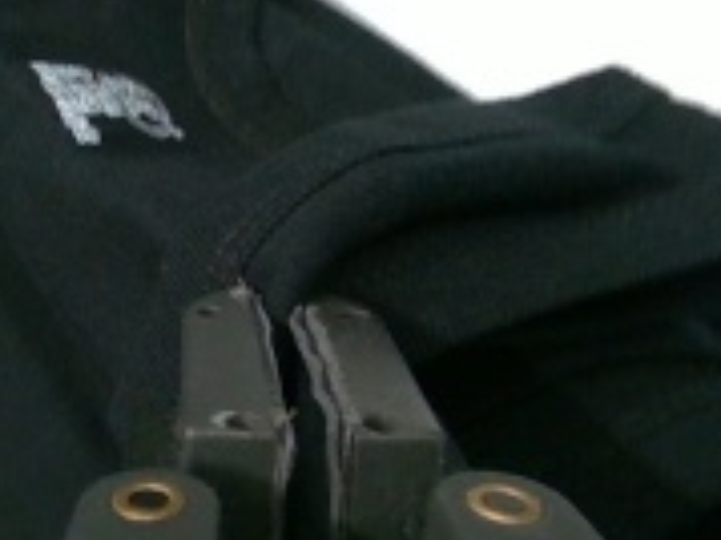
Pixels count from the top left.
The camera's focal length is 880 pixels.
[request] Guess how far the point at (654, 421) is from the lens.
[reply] 4.6 in, roughly.
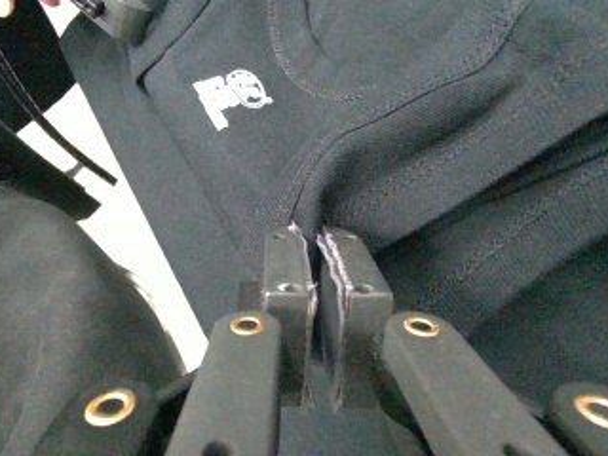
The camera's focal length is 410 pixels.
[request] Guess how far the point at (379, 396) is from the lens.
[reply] 2.9 in, roughly.
